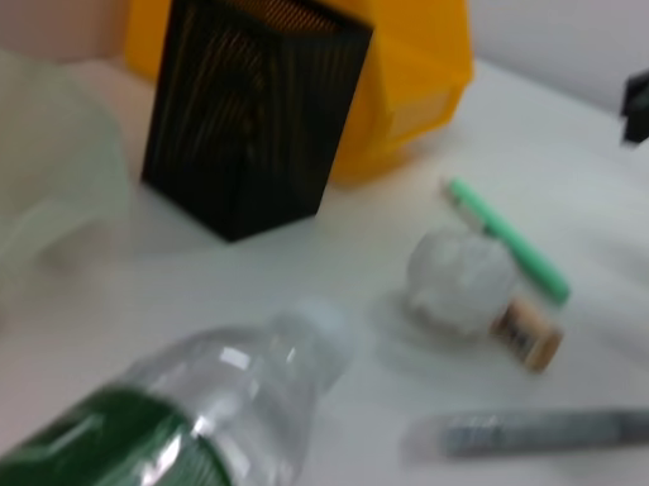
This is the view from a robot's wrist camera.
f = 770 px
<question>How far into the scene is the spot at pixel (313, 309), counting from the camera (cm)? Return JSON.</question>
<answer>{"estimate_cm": 28.4}</answer>
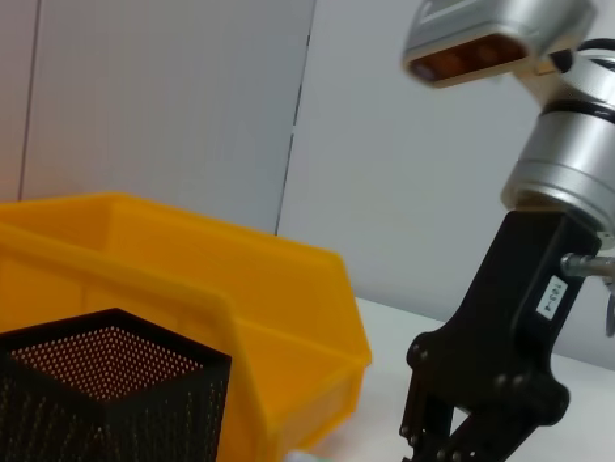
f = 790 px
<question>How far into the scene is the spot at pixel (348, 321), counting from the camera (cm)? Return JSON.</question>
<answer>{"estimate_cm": 50.8}</answer>
